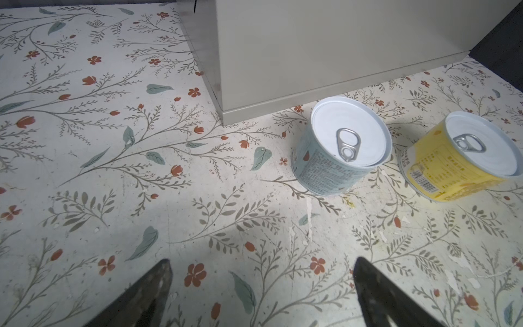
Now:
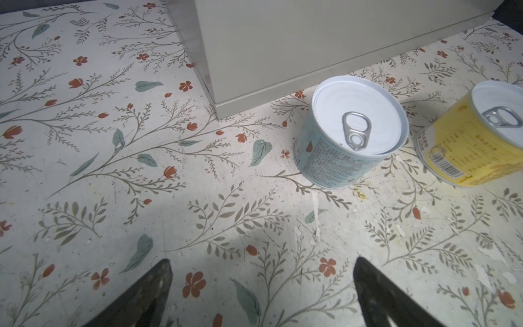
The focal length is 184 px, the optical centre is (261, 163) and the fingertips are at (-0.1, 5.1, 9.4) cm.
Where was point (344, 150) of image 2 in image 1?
[337, 161]
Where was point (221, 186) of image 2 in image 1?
[223, 186]
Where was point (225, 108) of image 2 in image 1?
[230, 116]
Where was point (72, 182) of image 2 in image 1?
[83, 173]
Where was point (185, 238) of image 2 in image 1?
[189, 232]
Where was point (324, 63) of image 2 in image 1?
[321, 82]
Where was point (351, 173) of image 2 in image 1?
[342, 181]
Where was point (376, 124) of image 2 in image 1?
[365, 140]
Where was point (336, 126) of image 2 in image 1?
[331, 140]
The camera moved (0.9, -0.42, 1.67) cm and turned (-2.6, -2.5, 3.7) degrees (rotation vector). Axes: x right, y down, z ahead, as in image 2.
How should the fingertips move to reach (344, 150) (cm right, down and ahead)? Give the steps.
Match in image 1: (337, 161)
Lens distortion: small
Corrected for the turn = (337, 161) rotated by (2.6, 2.5, -3.7) degrees = (346, 147)
Parallax in y = 147 - 150 = -3 px, too small to triangulate
Depth ≈ 12.8 cm
Right of the camera = (x - centre x) * depth / focal length = (344 - 261) * 12.8 / 184 = 5.8 cm
Down from the camera = (y - centre y) * depth / focal length = (150 - 163) * 12.8 / 184 = -0.9 cm
Offset = (right, down, depth) - fingertips = (5.8, -0.9, 12.8) - (-0.1, 5.1, 9.4) = (5.9, -6.0, 3.4) cm
If I closed now, would that point be between the fingertips? no
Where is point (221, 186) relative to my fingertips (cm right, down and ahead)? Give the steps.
Match in image 1: (223, 186)
Lens distortion: small
Corrected for the turn = (223, 186) rotated by (2.6, 2.5, -3.7) degrees = (233, 180)
Parallax in x = 233 - 221 = 12 px
Pixels from centre = 233 - 261 = -28 px
Depth = (focal length * move right - pixels from centre * move ahead) / parallax = (184 * 0.9 - (-28) * 1.67) / 12 = (165.6 - (-46.76)) / 12 = 212.36 / 12 = 17.7 cm
Right of the camera = (x - centre x) * depth / focal length = (221 - 261) * 17.7 / 184 = -3.8 cm
Down from the camera = (y - centre y) * depth / focal length = (186 - 163) * 17.7 / 184 = 2.2 cm
Offset = (right, down, depth) - fingertips = (-3.8, 2.2, 17.7) - (-0.1, 5.1, 9.4) = (-3.7, -2.9, 8.3) cm
If I closed now, would that point be between the fingertips? no
